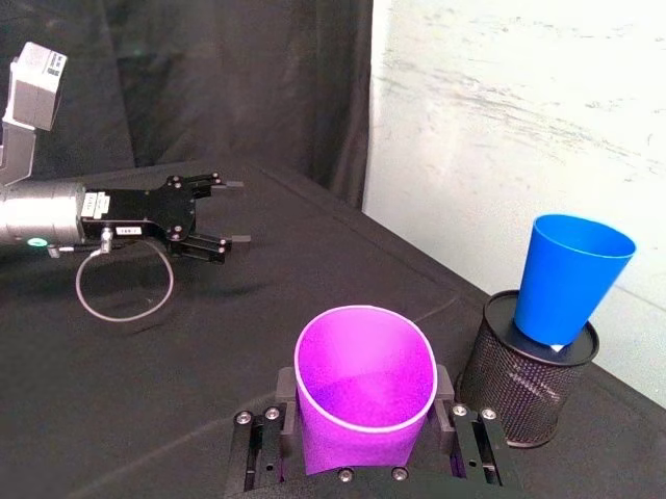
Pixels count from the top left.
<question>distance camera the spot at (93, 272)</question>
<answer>484 mm</answer>
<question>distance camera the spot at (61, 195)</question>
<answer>352 mm</answer>
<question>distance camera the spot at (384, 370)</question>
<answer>172 mm</answer>
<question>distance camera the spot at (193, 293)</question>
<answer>469 mm</answer>
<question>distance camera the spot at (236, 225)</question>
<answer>613 mm</answer>
